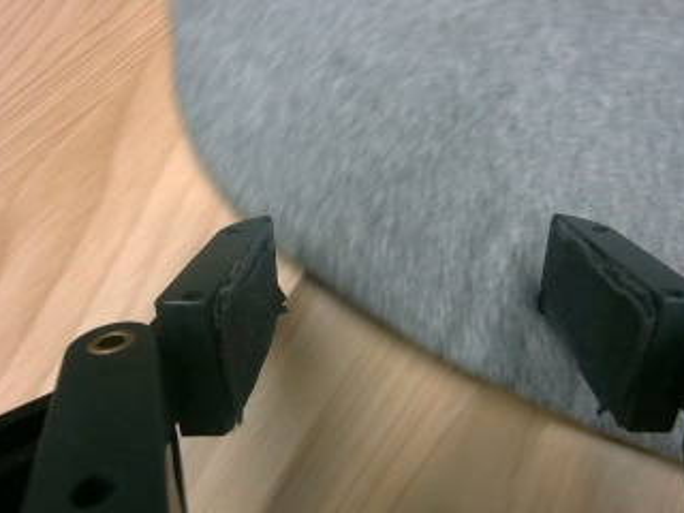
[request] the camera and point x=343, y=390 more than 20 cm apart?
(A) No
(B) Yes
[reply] A
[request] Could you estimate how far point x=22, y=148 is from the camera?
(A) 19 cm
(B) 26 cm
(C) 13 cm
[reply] C
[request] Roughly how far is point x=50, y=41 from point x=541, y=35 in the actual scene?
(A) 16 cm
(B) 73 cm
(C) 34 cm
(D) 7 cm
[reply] A
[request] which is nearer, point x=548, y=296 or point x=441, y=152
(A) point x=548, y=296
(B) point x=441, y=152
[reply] A
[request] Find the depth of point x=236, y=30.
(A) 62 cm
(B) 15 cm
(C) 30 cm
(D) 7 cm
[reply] B
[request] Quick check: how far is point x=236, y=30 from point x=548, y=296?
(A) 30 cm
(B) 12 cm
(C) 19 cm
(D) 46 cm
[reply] B
